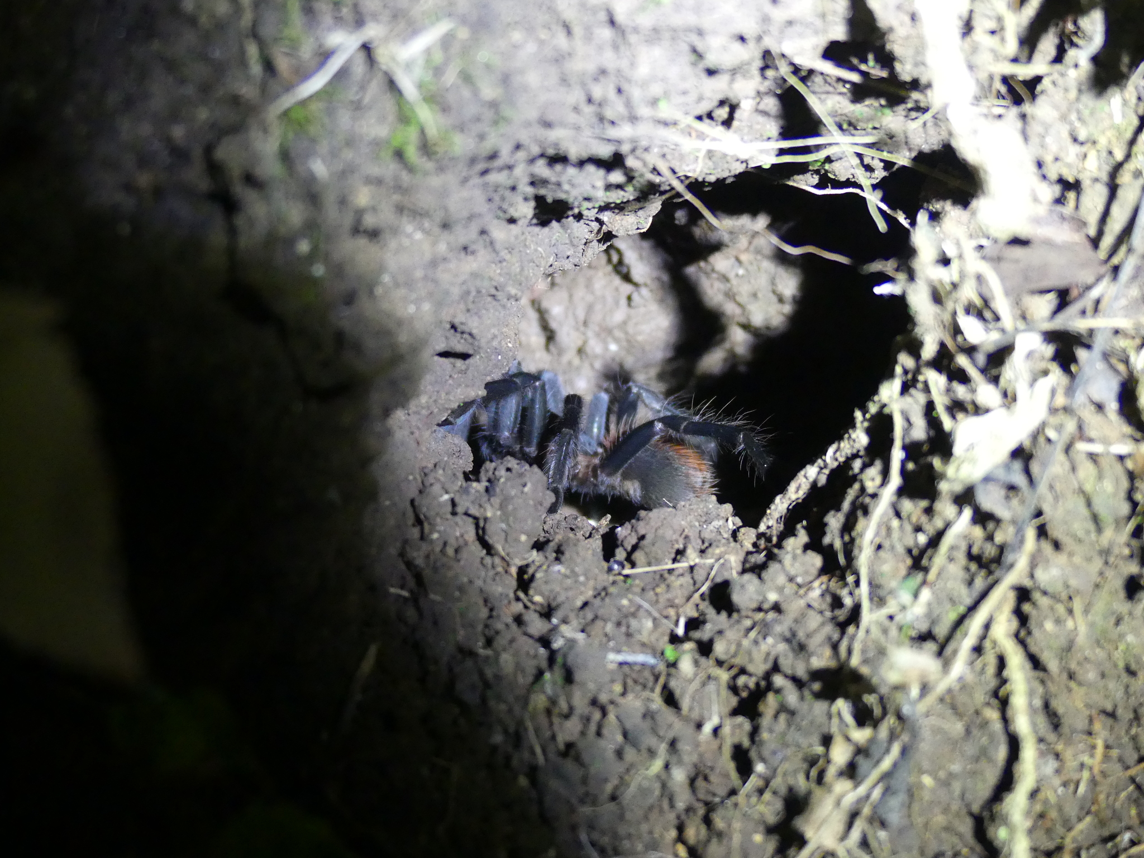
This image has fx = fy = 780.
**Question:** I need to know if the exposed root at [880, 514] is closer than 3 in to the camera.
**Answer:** No

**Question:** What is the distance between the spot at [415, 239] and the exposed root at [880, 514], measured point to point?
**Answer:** 4.9 in

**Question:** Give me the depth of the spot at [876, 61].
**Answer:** 7.1 in

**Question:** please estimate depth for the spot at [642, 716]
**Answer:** 7.2 in

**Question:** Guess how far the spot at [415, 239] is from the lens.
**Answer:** 6.8 in

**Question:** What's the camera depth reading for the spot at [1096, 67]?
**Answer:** 6.8 in

